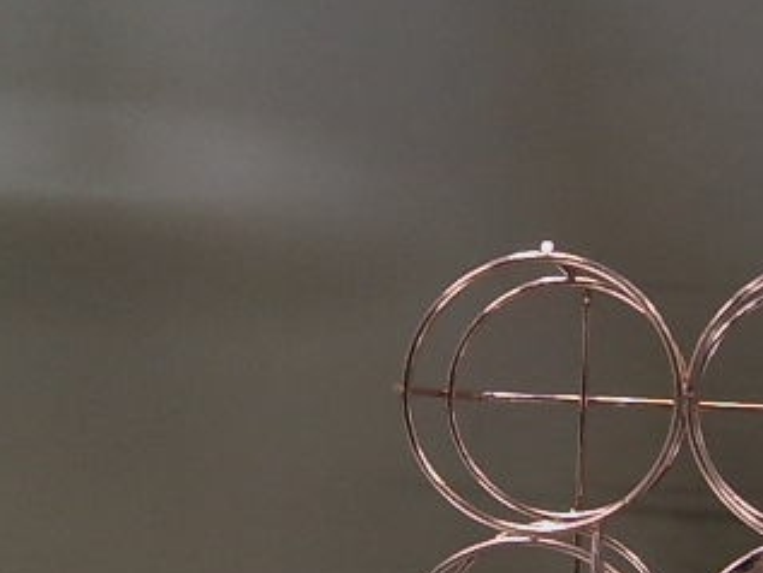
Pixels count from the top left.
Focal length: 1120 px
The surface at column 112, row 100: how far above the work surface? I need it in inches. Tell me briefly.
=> Its height is 0.0 inches.
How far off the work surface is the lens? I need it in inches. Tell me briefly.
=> It's 20.5 inches up.
